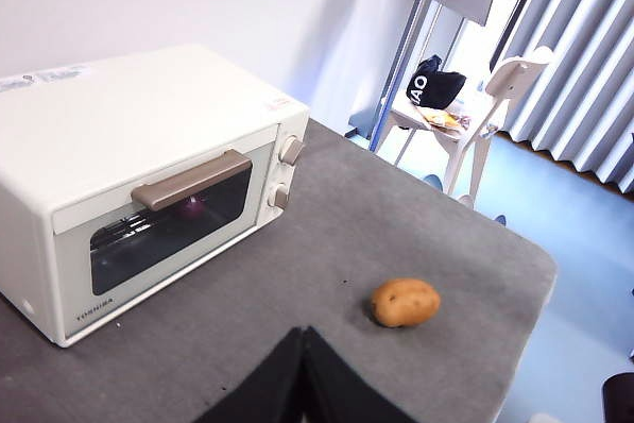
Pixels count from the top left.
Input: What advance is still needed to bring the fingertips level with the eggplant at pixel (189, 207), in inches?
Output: 16.0 in
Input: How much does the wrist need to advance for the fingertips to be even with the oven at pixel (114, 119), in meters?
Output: 0.391 m
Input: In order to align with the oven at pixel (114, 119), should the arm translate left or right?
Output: left
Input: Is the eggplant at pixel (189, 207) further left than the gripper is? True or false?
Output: true
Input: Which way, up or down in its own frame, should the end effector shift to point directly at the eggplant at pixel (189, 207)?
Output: down
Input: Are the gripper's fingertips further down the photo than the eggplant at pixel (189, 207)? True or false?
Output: true
